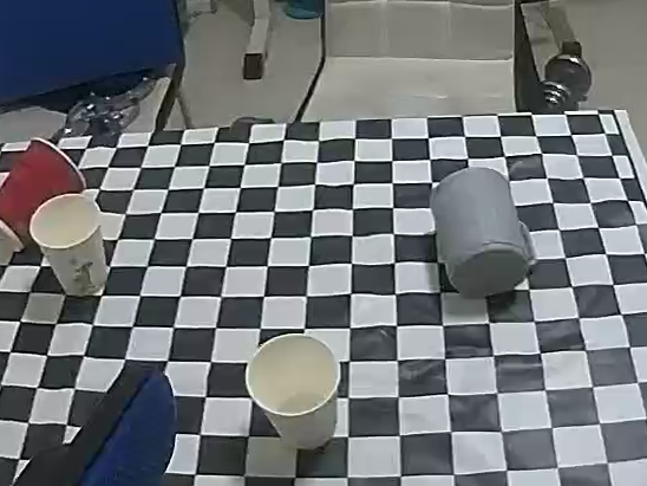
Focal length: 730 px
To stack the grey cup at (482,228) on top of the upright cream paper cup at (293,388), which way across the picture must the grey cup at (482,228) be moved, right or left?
Left.
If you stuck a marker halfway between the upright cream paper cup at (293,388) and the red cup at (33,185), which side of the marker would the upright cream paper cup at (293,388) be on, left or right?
Right.
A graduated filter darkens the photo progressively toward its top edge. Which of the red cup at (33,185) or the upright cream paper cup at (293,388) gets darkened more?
The red cup.
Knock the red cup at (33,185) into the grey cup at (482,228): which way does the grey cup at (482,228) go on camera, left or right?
Right.
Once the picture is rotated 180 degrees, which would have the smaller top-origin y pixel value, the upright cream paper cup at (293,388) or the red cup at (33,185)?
The upright cream paper cup.
